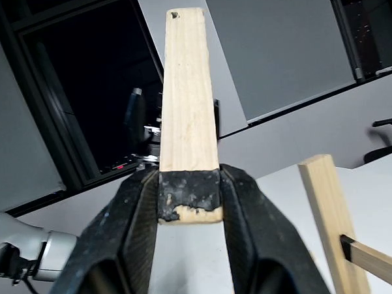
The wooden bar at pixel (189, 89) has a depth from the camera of 11.4 centimeters.
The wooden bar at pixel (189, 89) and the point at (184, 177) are 5.4 centimeters apart.
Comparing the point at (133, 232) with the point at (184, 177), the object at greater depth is the point at (184, 177).
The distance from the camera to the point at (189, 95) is 11.2 centimeters.
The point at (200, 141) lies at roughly 9.5 centimeters from the camera.
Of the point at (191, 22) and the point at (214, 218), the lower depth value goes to the point at (214, 218).
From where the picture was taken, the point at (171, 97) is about 11.3 centimeters away.
